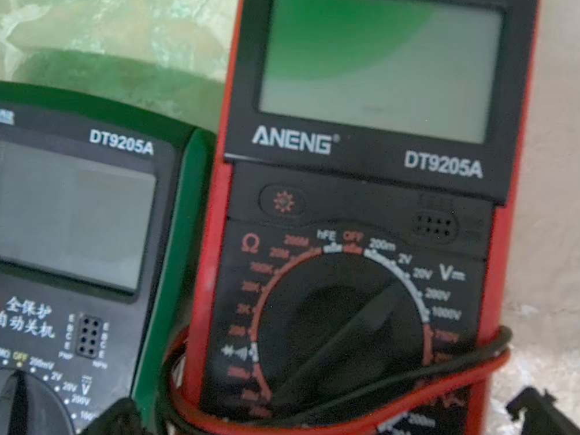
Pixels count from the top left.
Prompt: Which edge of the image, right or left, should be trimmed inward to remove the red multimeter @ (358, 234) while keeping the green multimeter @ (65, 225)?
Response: Right

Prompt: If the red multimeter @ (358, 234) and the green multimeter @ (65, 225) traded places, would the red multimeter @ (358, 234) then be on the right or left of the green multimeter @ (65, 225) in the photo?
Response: Left

